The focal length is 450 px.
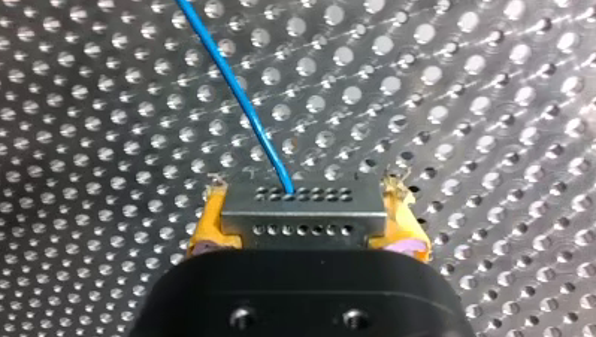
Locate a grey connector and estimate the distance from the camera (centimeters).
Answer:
[302,213], 12.2 centimeters

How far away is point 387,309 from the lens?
0.249 ft

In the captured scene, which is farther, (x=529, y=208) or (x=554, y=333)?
(x=554, y=333)

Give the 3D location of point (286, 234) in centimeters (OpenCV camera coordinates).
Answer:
(-0.3, 1.9, 12.6)

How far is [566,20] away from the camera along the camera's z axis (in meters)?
0.196

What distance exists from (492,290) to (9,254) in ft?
1.112

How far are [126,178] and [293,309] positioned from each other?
0.778ft

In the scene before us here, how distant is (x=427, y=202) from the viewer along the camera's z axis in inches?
9.55

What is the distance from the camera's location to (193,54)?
246 mm

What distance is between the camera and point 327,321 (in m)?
0.074

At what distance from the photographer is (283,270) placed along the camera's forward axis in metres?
0.085

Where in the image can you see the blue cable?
(241,97)

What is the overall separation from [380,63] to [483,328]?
0.168 m

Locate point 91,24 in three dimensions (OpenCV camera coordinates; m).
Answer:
(-0.115, -0.080, 0.253)

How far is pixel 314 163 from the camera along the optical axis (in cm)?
25.0

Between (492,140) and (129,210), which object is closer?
(492,140)

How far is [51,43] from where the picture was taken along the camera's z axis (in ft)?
0.873

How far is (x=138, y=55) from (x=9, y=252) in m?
0.199

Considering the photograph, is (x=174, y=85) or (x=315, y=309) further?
(x=174, y=85)
